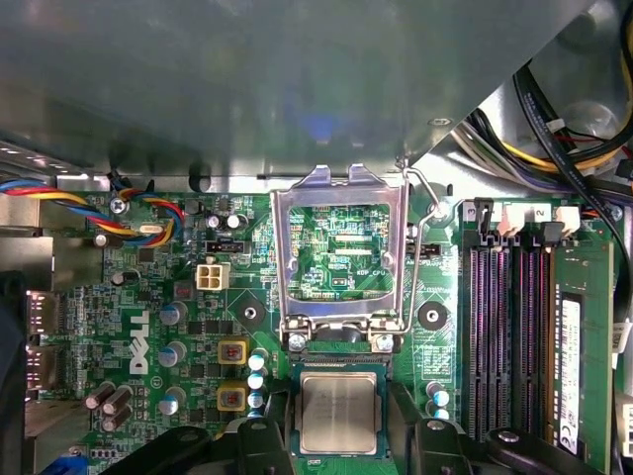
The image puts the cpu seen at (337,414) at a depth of 15.3 centimeters.
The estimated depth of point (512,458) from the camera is 9.3 centimeters.
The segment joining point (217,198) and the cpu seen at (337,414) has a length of 10.0 centimeters.
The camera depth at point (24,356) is 11.2 centimeters.
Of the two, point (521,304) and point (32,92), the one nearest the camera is point (32,92).
